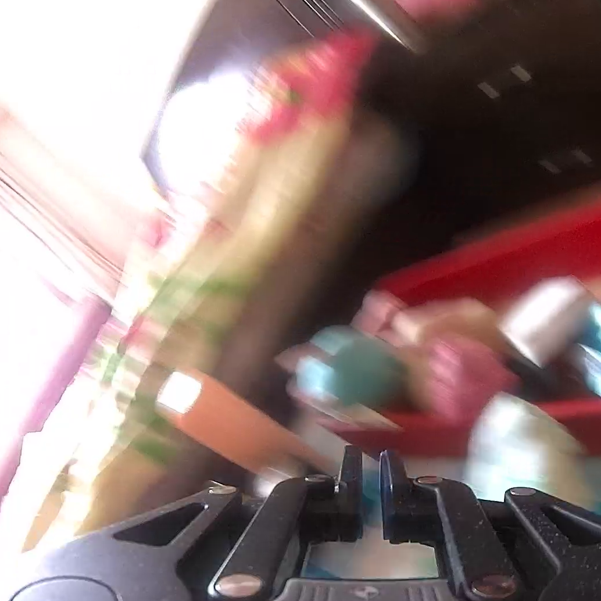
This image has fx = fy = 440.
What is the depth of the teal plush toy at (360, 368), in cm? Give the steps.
Physical size ~ 9.1 cm
Edge pixels: (300, 359), (406, 375)
Size in the image = sqrt((406 - 300)**2 + (375 - 359)**2) = 107 px
Distance = focal length * physical size / size in the image = 440 * 9.1 / 107 = 37.4 cm
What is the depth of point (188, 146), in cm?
153.9
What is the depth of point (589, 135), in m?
0.599
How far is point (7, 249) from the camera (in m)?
2.066
